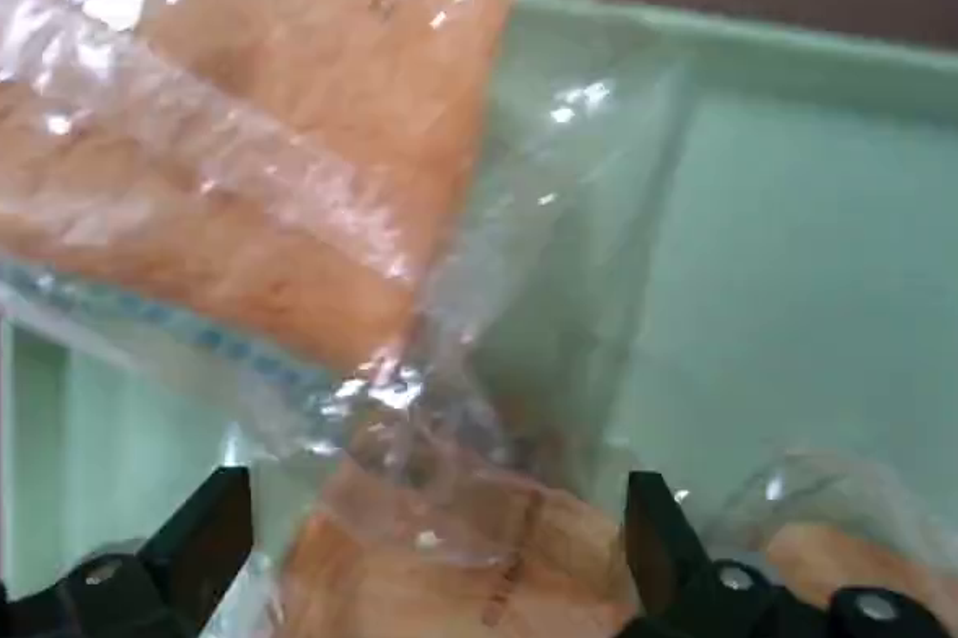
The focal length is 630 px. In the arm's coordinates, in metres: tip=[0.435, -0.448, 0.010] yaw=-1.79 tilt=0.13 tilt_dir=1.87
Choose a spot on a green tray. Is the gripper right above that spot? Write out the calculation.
Green tray: at (756, 285)
Going straight down, the gripper lands at: (441, 479)
Gap right in the image ≈ 0.073 m
Gap up in the image ≈ 0.048 m
Image right, in the arm's axes = (cos(yaw), sin(yaw)) = (cos(-1.79), sin(-1.79)) = (-0.217, -0.976)
Image up, in the arm's axes = (-sin(yaw), cos(yaw)) = (0.976, -0.217)
Move = gap right * image right + gap up * image up = 0.073 * (-0.217, -0.976) + 0.048 * (0.976, -0.217) = (0.031, -0.082) m
Target = tip + move = (0.435, -0.448) + (0.031, -0.082) = (0.466, -0.530) m
Length of the move = sqrt(0.031^2 + (-0.082)^2) = 0.088 m
Lined up (within 0.02 m)? 0.088 >= 0.02, so no
